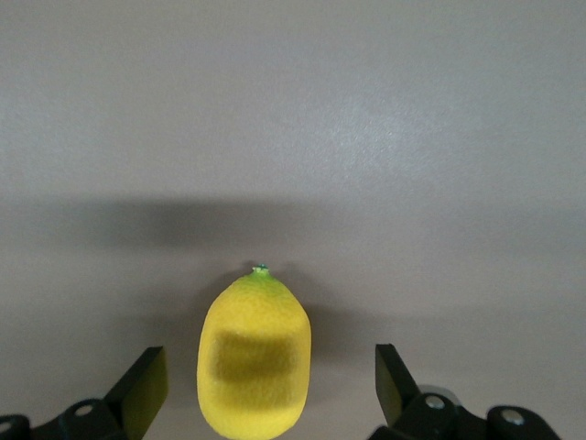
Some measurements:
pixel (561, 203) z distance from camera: 209 mm
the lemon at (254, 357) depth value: 166 mm
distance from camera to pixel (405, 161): 205 mm
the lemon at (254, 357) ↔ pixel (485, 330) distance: 147 mm
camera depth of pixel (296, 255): 211 mm
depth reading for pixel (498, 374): 222 mm
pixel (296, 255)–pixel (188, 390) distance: 110 mm
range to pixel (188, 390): 222 mm
